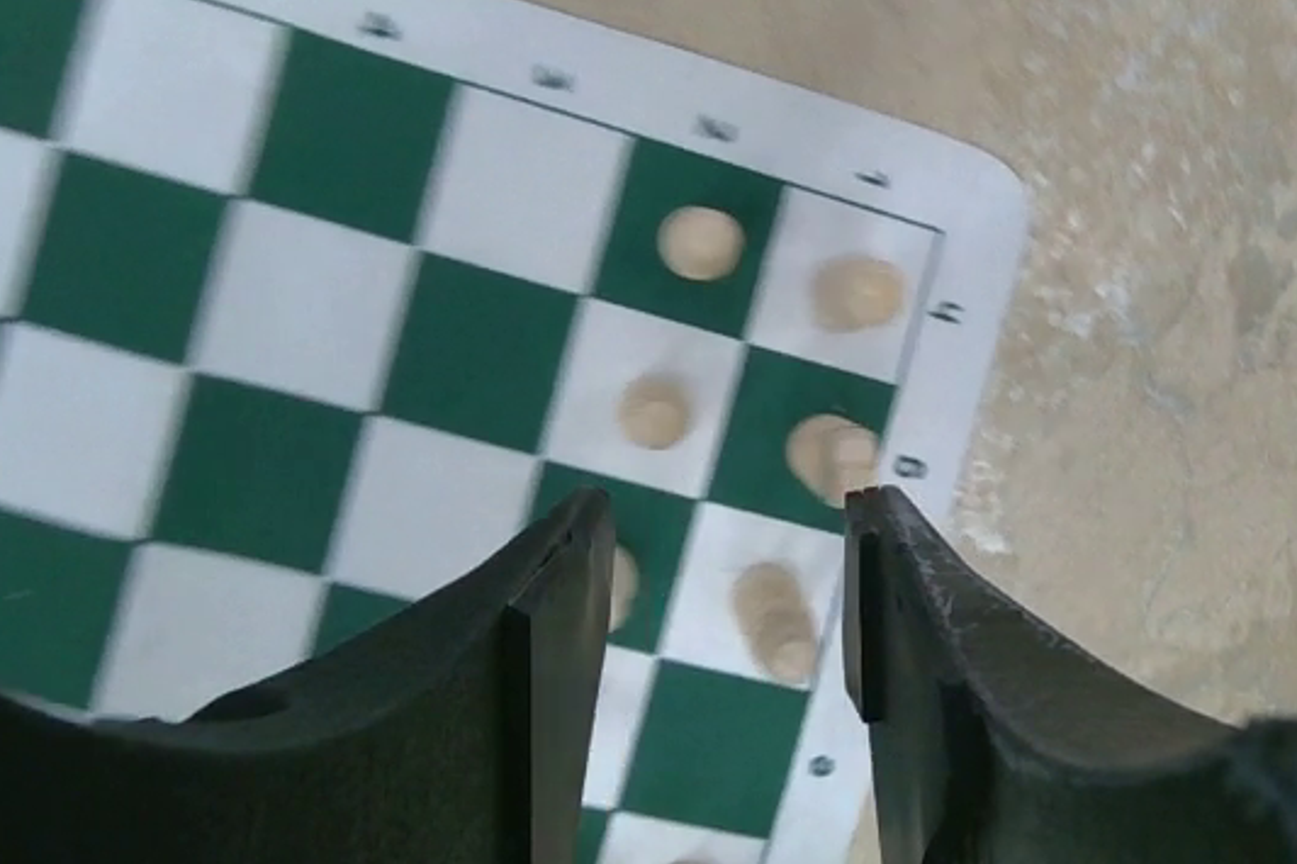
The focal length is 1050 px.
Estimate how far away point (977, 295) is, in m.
0.245
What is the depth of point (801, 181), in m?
0.237
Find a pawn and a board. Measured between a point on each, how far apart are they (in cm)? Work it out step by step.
Pawn: pixel (699, 232), depth ≈ 22.9 cm
Board: pixel (217, 300), depth ≈ 21.7 cm
Gap in the image plane ≈ 10.1 cm
Depth gap = 22.9 - 21.7 = 1.2 cm
Total distance = √(gap in the image plane² + depth gap²) = √(10.1² + 1.2²) = 10.2 cm
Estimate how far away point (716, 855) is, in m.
0.241
